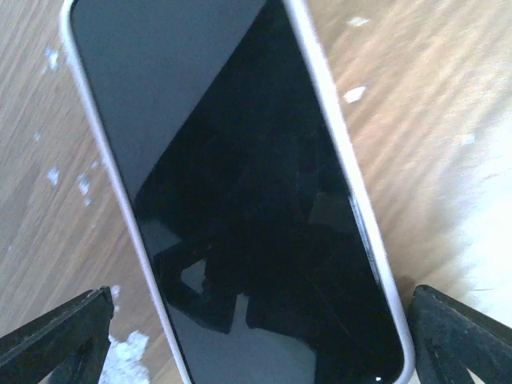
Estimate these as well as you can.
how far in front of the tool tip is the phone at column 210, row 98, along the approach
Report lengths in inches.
1.1 inches
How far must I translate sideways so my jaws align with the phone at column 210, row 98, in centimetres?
left 1.4 centimetres
